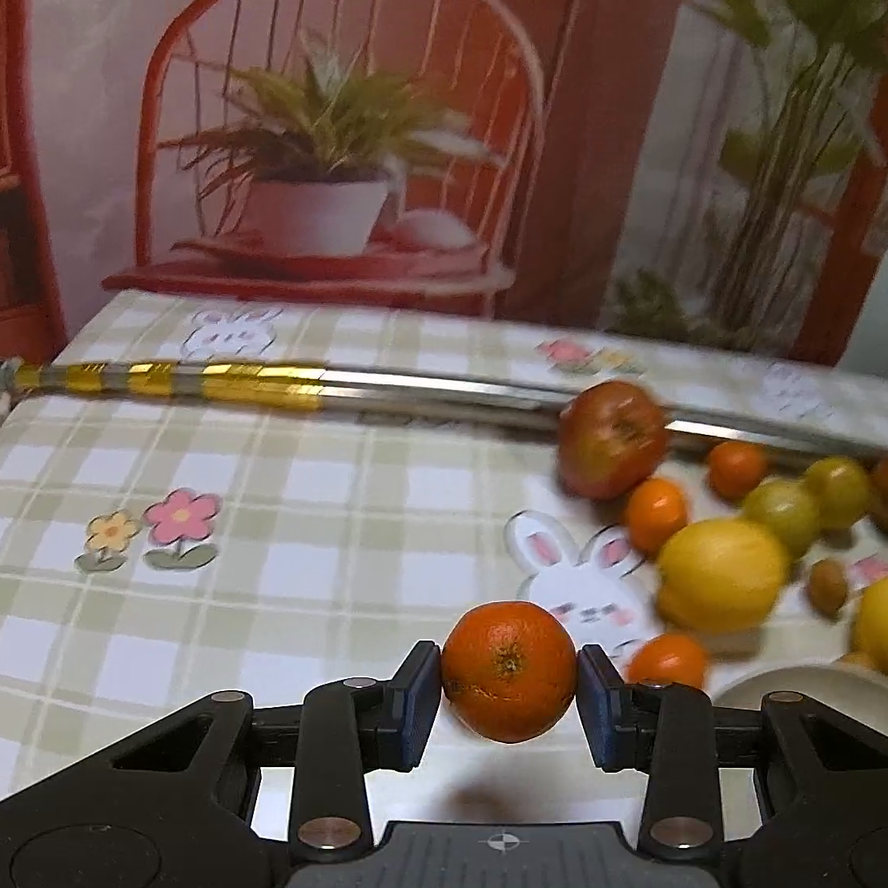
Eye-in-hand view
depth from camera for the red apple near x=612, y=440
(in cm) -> About 29.4 centimetres.
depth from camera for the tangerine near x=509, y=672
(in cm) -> About 14.0 centimetres.
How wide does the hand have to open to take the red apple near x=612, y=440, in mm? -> It measures about 58 millimetres.
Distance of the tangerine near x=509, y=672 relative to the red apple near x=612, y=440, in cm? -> It's about 17.9 centimetres.
